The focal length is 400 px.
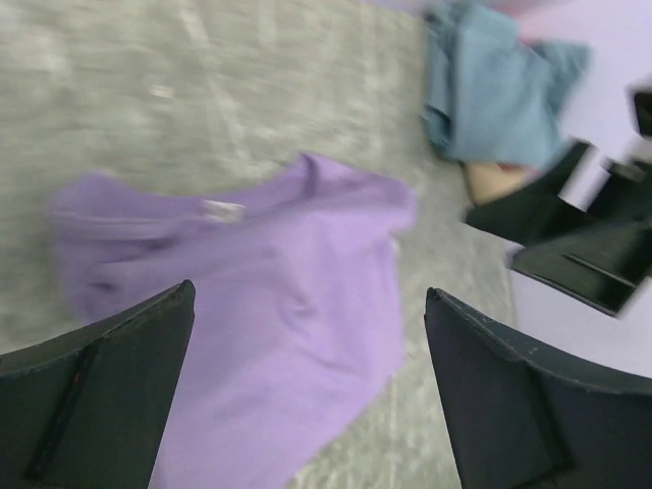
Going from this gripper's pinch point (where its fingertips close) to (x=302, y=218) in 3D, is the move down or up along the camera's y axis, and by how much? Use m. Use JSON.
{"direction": "up", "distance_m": 0.037}

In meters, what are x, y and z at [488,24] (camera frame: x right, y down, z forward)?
(0.220, -0.298, 0.529)

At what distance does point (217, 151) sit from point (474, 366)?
0.809 feet

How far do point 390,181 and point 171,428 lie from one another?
276 mm

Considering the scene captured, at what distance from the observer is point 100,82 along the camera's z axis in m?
0.23

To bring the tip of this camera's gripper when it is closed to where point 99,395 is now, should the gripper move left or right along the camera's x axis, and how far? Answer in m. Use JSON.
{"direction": "left", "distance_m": 0.044}

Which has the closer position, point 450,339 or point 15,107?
point 450,339

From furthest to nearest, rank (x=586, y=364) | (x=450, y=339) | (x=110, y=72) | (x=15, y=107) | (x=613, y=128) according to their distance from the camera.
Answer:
(x=613, y=128)
(x=110, y=72)
(x=15, y=107)
(x=450, y=339)
(x=586, y=364)

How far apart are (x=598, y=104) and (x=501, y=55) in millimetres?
201

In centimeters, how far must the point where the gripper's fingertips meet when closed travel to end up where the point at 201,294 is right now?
13.2

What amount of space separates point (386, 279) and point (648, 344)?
57.6 centimetres

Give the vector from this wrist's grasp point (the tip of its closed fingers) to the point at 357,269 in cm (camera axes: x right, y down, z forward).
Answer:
(3.6, 0.3, 21.8)

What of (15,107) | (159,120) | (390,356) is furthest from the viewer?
(390,356)

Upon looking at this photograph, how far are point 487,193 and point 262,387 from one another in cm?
47.9

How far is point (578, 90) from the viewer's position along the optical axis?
632mm

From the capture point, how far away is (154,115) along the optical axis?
258 mm

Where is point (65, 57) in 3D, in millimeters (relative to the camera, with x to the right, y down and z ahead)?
(-146, -107, 222)

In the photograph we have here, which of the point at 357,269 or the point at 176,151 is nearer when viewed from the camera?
the point at 176,151

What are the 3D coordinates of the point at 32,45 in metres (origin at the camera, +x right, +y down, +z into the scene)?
(-0.156, -0.108, 0.210)

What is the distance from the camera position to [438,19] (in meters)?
0.53

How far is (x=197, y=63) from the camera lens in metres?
0.28

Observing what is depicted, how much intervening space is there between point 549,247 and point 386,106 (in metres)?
0.27

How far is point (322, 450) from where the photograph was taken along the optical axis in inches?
14.15

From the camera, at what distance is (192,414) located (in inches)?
9.55

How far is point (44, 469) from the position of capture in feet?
0.24

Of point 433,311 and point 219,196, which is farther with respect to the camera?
point 219,196

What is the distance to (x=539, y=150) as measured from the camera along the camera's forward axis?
1.987ft
